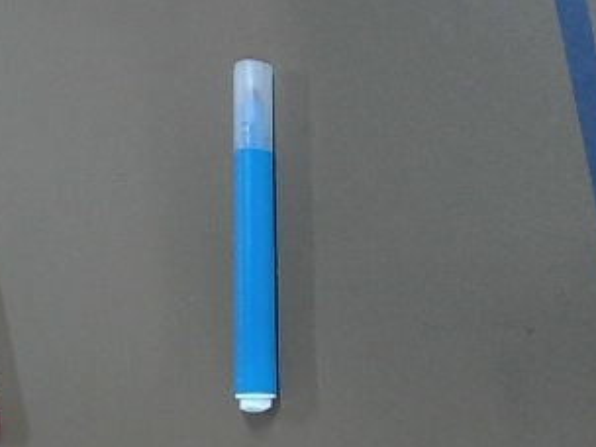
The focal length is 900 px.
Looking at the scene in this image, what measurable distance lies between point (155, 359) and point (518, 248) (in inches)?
5.74

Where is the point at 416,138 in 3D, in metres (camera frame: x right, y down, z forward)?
(0.043, -0.031, 0.333)

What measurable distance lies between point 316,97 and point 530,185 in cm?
8.9

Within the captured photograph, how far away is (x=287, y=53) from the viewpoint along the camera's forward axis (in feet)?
1.184

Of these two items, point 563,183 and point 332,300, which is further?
point 332,300

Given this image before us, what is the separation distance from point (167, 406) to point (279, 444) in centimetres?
5.0

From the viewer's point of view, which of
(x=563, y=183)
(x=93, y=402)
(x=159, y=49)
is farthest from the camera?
(x=159, y=49)

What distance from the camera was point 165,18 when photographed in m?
0.388

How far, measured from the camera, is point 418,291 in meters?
0.320

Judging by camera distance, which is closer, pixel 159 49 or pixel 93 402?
pixel 93 402

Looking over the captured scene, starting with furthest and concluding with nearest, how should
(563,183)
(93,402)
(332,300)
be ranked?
(93,402) → (332,300) → (563,183)

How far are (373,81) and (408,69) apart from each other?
0.55 inches

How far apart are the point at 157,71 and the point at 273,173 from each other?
77mm

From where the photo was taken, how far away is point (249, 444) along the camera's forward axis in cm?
33.2

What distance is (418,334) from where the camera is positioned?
31.6 cm

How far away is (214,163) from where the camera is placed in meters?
0.363

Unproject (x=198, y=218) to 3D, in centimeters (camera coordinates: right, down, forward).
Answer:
(-4.0, -0.2, 36.1)

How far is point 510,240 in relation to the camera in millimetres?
312

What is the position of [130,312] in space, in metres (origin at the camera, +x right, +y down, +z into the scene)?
(-0.068, 0.036, 0.364)

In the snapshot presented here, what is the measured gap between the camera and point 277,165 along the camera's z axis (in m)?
0.352

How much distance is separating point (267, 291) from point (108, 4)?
15.7 cm

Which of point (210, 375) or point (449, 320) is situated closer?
point (449, 320)

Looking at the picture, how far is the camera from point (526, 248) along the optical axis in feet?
1.014
